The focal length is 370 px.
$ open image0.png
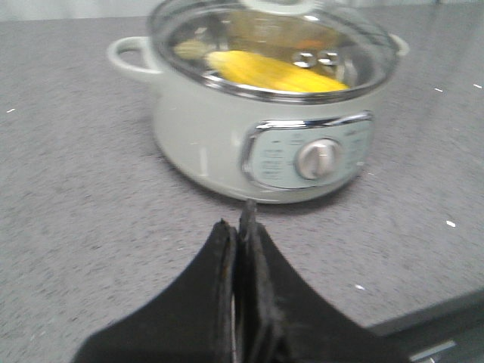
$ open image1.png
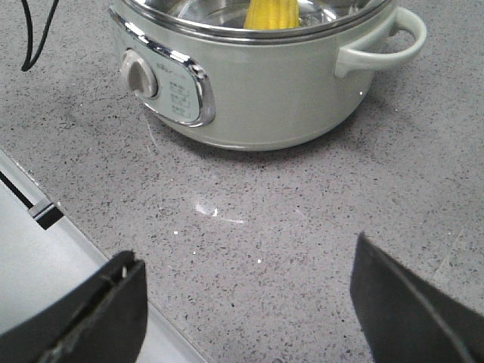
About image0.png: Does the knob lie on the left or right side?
Right.
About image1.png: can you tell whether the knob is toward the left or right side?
Left.
